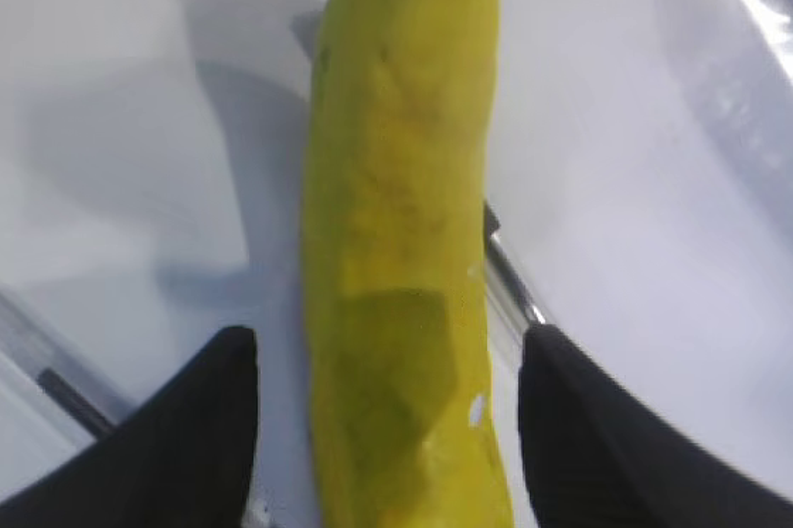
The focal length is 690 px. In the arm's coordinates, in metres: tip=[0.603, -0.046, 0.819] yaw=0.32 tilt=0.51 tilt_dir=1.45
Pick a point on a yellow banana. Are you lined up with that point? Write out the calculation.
Yellow banana: pixel (409, 469)
Going straight down, the gripper lands at: (374, 364)
Gap right in the image ≈ 0.007 m
Gap up in the image ≈ -0.020 m
Image right, in the arm's axes = (cos(yaw), sin(yaw)) = (cos(0.32), sin(0.32)) = (0.949, 0.315)
Image up, in the arm's axes = (-sin(yaw), cos(yaw)) = (-0.315, 0.949)
Move = gap right * image right + gap up * image up = 0.007 * (0.949, 0.315) + (-0.020) * (-0.315, 0.949) = (0.013, -0.017) m
Target = tip + move = (0.603, -0.046) + (0.013, -0.017) = (0.616, -0.063) m
Distance to move = sqrt(0.013^2 + (-0.017)^2) = 0.021 m
Lined up (within 0.02 m)? 0.021 >= 0.02, so no
